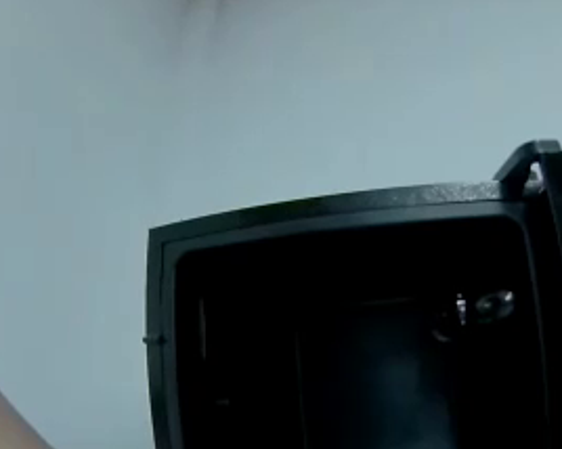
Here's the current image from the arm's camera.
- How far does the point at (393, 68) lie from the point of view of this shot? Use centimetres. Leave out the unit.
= 98.7
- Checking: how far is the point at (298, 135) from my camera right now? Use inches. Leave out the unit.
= 40.7
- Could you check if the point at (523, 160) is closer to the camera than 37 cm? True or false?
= true
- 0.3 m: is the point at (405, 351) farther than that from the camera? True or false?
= true
